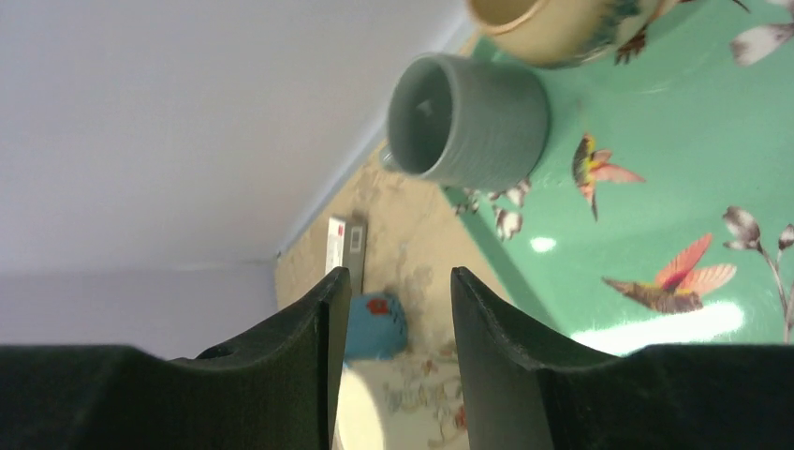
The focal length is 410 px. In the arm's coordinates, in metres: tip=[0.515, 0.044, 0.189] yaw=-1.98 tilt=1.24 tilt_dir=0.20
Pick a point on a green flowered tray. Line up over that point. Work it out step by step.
Green flowered tray: pixel (666, 269)
Where the gripper would land: (656, 255)
Error right in the picture ≈ 0.005 m
Error up in the picture ≈ -0.007 m
Picture right, in the arm's axes = (cos(yaw), sin(yaw)) = (cos(-1.98), sin(-1.98)) = (-0.398, -0.917)
Picture up, in the arm's axes = (-sin(yaw), cos(yaw)) = (0.917, -0.398)
Move = error right × picture right + error up × picture up = 0.005 × (-0.398, -0.917) + (-0.007) × (0.917, -0.398) = (-0.008, -0.002) m
New position = tip + move = (0.515, 0.044) + (-0.008, -0.002) = (0.507, 0.042) m
Distance to move = √((-0.008)² + (-0.002)²) = 0.008 m
Lined up to begin with (within 0.02 m)? 0.008 < 0.02, so yes
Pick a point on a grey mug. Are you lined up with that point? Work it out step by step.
Grey mug: pixel (467, 122)
Where the gripper would land: (656, 255)
Error right in the picture ≈ -0.074 m
Error up in the picture ≈ 0.083 m
Picture right, in the arm's axes = (cos(yaw), sin(yaw)) = (cos(-1.98), sin(-1.98)) = (-0.398, -0.917)
Picture up, in the arm's axes = (-sin(yaw), cos(yaw)) = (0.917, -0.398)
Move = error right × picture right + error up × picture up = -0.074 × (-0.398, -0.917) + 0.083 × (0.917, -0.398) = (0.106, 0.035) m
New position = tip + move = (0.515, 0.044) + (0.106, 0.035) = (0.621, 0.079) m
Distance to move = √(0.106² + 0.035²) = 0.112 m
Lined up (within 0.02 m)? 0.112 ≥ 0.02, so no
